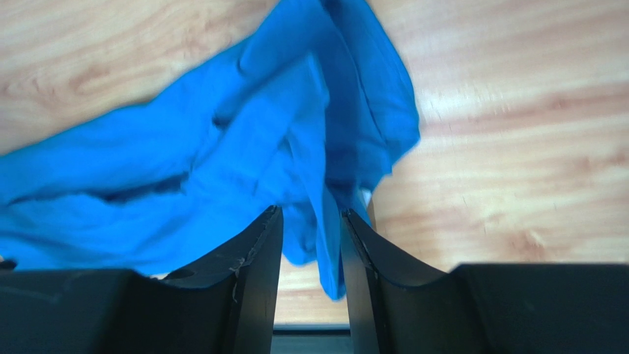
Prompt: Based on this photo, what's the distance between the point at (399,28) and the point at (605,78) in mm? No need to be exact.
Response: ~146 millimeters

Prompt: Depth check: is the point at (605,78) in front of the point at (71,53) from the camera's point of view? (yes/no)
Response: Yes

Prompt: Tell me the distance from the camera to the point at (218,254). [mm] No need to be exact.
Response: ~90 millimeters

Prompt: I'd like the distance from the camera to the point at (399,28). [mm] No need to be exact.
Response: ~226 millimeters

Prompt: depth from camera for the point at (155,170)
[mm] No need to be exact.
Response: ~324 millimeters

